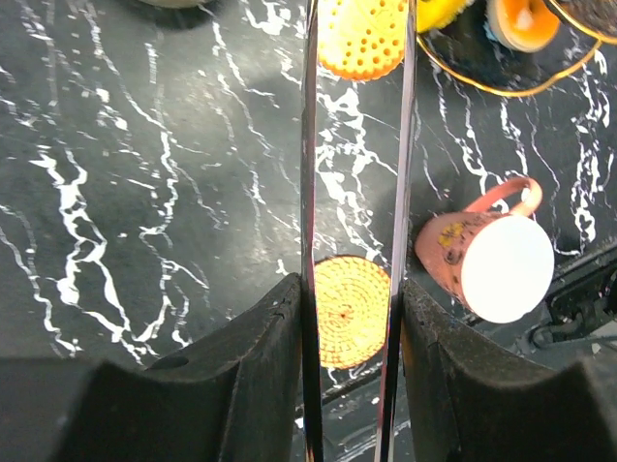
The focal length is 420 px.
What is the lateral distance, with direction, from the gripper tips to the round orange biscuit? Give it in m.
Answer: 0.004 m to the right
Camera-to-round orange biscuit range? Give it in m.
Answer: 0.144 m
